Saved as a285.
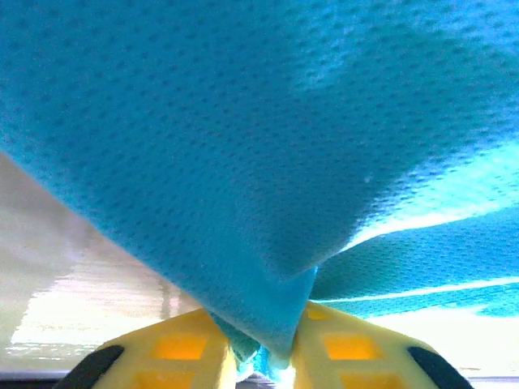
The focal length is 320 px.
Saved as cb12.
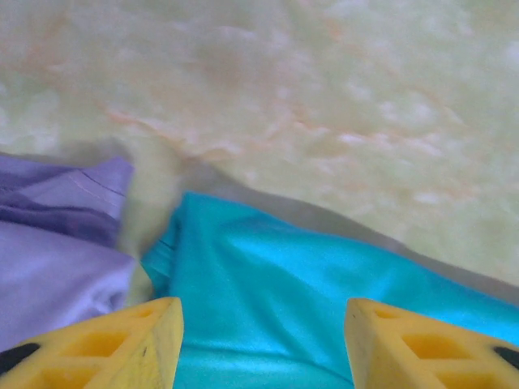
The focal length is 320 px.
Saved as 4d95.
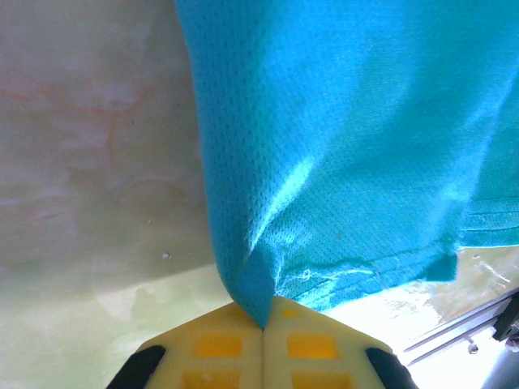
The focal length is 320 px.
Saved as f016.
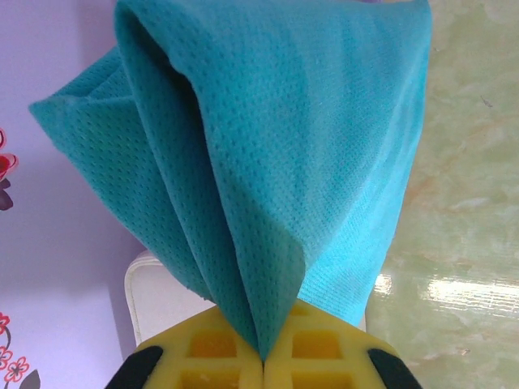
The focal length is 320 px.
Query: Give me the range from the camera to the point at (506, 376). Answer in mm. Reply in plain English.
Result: I'd say 308 millimetres.
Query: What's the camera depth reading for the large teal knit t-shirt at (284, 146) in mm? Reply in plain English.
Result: Maybe 67 millimetres.
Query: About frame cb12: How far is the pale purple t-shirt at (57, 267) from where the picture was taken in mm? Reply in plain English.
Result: Looks like 135 millimetres.
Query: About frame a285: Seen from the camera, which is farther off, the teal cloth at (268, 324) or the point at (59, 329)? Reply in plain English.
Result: The point at (59, 329) is farther.
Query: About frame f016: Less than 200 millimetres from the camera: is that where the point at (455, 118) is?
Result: no
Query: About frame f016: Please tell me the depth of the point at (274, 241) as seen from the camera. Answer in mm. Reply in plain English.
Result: The depth is 65 millimetres.
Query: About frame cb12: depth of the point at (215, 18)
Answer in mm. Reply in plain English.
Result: 175 millimetres or so.
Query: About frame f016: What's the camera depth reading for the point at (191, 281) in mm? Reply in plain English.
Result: It's roughly 75 millimetres from the lens.
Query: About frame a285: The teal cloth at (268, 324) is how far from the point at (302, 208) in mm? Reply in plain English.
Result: approx 27 millimetres
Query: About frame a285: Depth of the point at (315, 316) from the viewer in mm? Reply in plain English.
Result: The point at (315, 316) sits about 78 millimetres away.
